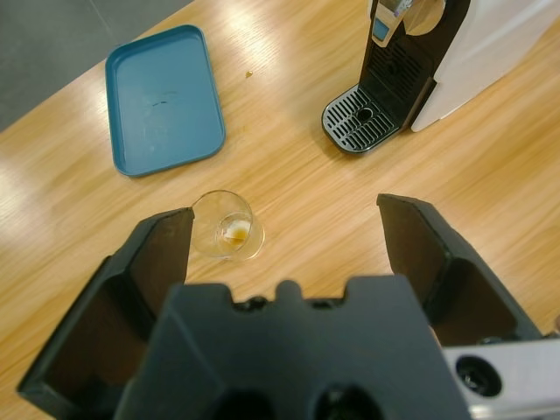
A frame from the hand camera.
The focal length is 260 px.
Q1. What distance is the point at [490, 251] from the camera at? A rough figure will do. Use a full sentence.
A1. The point at [490, 251] lies at roughly 12 inches from the camera.

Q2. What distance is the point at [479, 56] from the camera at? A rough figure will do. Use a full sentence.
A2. The point at [479, 56] lies at roughly 9 inches from the camera.

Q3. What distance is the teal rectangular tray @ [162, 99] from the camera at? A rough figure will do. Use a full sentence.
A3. The teal rectangular tray @ [162, 99] lies at roughly 16 inches from the camera.

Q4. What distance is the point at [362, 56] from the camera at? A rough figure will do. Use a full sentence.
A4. The point at [362, 56] lies at roughly 15 inches from the camera.

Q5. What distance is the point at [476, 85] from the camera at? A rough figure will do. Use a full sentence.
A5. The point at [476, 85] lies at roughly 12 inches from the camera.

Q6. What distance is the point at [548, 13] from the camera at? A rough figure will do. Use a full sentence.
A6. The point at [548, 13] lies at roughly 9 inches from the camera.

